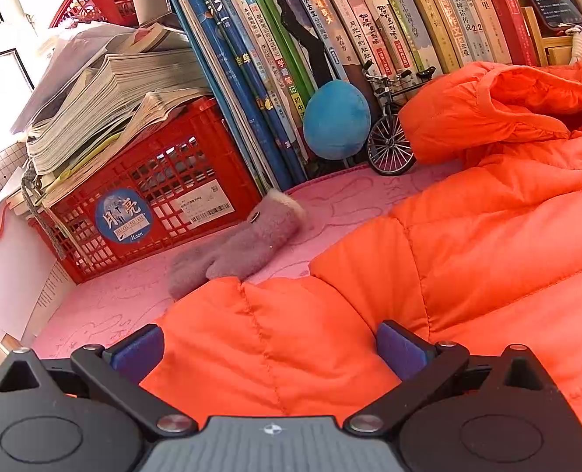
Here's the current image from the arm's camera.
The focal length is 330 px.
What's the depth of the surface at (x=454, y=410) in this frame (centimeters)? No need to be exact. 6 cm or so.
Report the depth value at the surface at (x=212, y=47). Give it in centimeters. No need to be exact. Around 29 cm.
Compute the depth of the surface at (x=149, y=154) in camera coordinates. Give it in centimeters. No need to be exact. Roughly 33 cm.
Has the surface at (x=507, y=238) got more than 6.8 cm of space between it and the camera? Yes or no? yes
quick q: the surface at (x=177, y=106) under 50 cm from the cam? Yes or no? yes
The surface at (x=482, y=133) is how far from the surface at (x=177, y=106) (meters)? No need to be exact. approx 0.24 m
